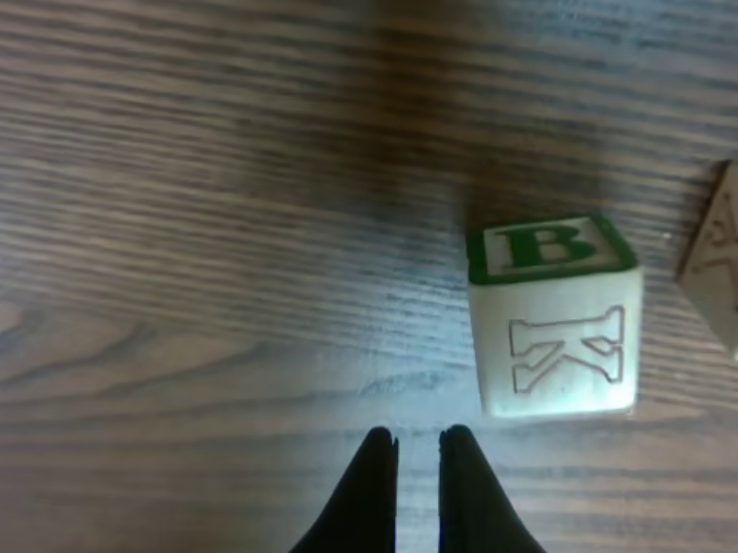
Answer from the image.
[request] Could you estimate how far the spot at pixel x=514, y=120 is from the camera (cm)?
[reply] Roughly 9.9 cm.
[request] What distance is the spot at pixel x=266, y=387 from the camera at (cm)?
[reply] Close to 14.1 cm.
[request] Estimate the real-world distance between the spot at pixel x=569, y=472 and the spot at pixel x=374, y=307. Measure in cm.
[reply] Looks like 7.5 cm.
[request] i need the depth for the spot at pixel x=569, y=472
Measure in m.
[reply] I'd estimate 0.138 m.
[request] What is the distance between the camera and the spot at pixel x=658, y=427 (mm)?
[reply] It's about 126 mm away.
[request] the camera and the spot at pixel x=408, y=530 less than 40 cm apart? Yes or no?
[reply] yes
